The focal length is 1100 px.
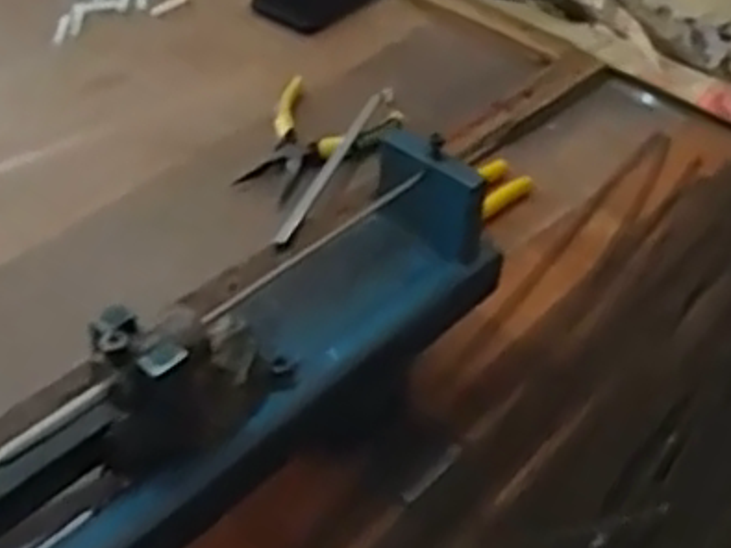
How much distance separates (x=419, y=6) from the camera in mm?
1030

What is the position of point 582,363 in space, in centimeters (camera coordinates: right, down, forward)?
(13.8, 5.5, 71.0)

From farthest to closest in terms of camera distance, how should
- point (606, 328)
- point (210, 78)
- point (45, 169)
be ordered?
point (210, 78), point (45, 169), point (606, 328)

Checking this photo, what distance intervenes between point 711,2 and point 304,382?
1.544 m

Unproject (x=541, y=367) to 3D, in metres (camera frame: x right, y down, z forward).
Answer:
(0.112, 0.057, 0.708)

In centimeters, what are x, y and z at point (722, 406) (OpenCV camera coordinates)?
(21.4, 7.7, 67.1)

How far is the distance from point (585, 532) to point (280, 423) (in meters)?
0.179

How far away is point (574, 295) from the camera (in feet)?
2.493

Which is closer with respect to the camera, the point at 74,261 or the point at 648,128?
the point at 74,261

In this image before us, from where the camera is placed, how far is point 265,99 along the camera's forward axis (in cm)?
91.4

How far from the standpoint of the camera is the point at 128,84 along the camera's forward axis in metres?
0.914

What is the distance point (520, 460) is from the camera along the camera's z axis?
2.141 feet

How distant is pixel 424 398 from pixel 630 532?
143mm

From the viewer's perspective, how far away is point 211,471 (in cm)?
54.1

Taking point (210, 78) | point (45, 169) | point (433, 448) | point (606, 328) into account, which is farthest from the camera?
point (210, 78)

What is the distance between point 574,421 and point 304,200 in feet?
0.840

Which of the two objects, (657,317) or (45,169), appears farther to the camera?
(45,169)

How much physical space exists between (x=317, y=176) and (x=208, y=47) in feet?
0.717

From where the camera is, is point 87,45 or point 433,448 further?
point 87,45

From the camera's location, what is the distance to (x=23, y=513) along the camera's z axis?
492 mm

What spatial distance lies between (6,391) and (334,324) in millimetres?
224

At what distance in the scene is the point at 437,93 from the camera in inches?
37.74

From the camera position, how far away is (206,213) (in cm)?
80.8
